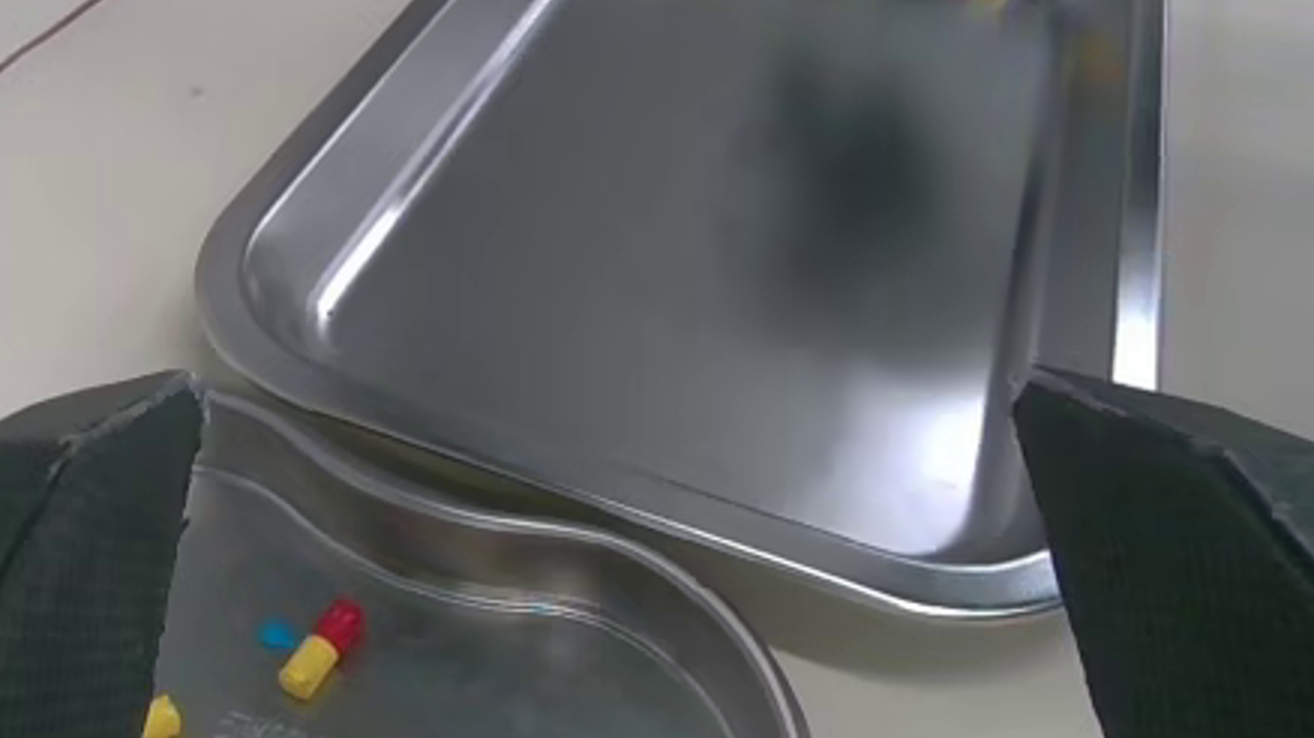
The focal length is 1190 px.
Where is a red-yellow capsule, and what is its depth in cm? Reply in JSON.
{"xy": [334, 637], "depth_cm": 22.4}
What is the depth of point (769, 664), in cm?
20.1
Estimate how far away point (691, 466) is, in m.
0.260
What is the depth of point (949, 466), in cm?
26.0
